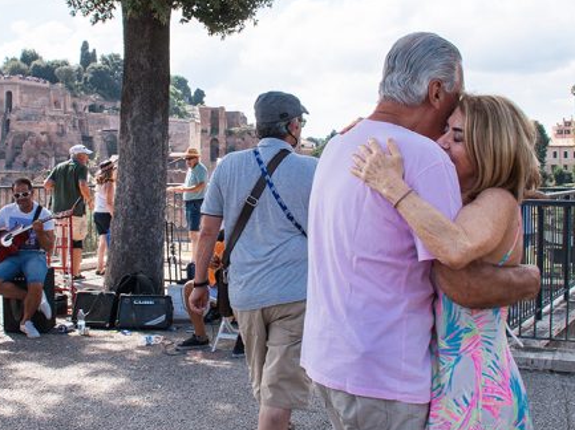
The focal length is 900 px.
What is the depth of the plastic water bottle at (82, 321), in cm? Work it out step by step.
Endpoints: (81, 308), (81, 335)
Physical size: about 24.4 cm
Apparent size = 335 - 308 = 27 px
Depth = focal length * physical size / apparent size = 900 * 24.4 / 27 = 813.3 cm
